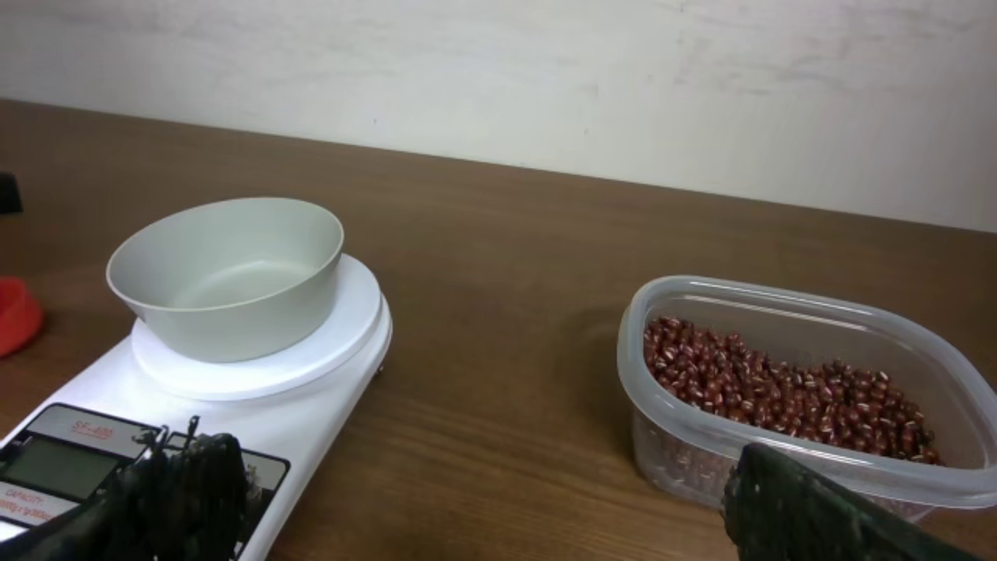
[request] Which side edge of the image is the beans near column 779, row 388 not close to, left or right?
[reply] left
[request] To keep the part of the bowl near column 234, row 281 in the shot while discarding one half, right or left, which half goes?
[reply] right
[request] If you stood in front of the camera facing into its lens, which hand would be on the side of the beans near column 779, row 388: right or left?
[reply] left
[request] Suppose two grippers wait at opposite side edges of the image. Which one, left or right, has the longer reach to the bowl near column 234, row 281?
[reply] right
